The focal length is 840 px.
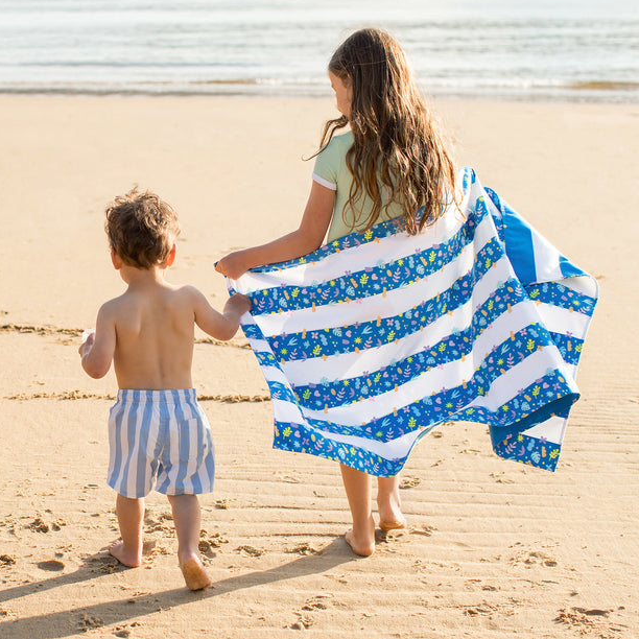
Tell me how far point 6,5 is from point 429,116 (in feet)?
132

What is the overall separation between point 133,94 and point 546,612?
15006 mm

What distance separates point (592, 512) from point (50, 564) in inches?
87.4

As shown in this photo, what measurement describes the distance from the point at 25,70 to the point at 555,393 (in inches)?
769

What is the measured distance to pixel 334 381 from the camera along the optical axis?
10.5 feet

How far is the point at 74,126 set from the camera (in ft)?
40.1

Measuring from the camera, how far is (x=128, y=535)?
3136 millimetres

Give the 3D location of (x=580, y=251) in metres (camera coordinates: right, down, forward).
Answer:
(2.22, -0.58, 7.14)

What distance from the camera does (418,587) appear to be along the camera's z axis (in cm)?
309

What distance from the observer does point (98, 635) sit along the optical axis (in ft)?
9.19

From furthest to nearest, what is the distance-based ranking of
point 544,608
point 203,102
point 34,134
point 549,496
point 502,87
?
point 502,87 → point 203,102 → point 34,134 → point 549,496 → point 544,608

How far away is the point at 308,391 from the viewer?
10.5 ft

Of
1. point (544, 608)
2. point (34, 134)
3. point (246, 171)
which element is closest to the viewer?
point (544, 608)

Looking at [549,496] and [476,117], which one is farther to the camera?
[476,117]

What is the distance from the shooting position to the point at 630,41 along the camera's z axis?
2391 centimetres

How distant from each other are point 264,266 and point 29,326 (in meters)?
2.85

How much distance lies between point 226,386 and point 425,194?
2.19 metres

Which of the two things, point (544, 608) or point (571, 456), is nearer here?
point (544, 608)

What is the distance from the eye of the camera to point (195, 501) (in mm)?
3022

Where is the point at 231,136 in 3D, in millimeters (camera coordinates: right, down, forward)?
(-1212, -2518, 11528)

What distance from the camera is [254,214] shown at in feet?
26.5

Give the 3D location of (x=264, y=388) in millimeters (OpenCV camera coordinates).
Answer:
(-315, 399, 4825)

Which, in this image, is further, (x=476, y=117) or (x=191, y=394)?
(x=476, y=117)
